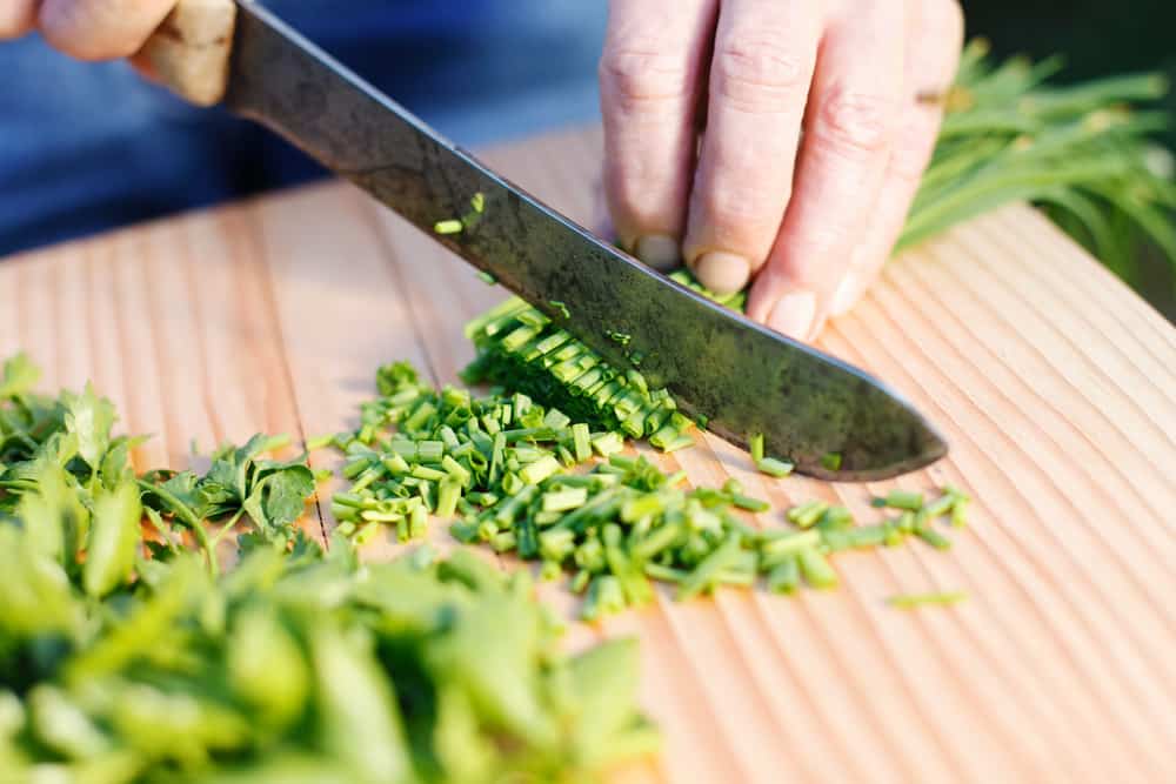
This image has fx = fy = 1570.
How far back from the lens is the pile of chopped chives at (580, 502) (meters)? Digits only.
0.288
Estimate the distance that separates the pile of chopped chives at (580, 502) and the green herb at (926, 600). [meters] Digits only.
0.064
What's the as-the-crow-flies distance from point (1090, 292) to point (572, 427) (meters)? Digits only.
0.124
